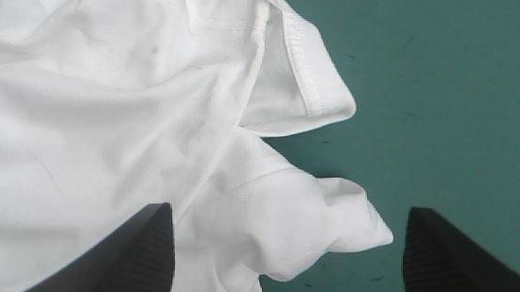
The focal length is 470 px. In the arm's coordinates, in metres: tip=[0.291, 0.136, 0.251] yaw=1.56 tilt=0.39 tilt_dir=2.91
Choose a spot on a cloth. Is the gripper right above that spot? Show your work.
Cloth: pixel (137, 85)
Spot straight below the gripper: (265, 181)
Gap right in the picture: about -0.068 m
Gap up in the picture: about 0.049 m
Picture right, in the arm's axes = (cos(yaw), sin(yaw)) = (cos(1.56), sin(1.56)) = (0.011, 1.000)
Picture up, in the arm's axes = (-sin(yaw), cos(yaw)) = (-1.000, 0.011)
Move = gap right * picture right + gap up * picture up = -0.068 * (0.011, 1.000) + 0.049 * (-1.000, 0.011) = (-0.050, -0.067) m
New position = tip + move = (0.291, 0.136) + (-0.050, -0.067) = (0.241, 0.069) m
Length of the move = sqrt((-0.050)^2 + (-0.067)^2) = 0.084 m
Lined up (within 0.02 m)? 0.084 >= 0.02, so no
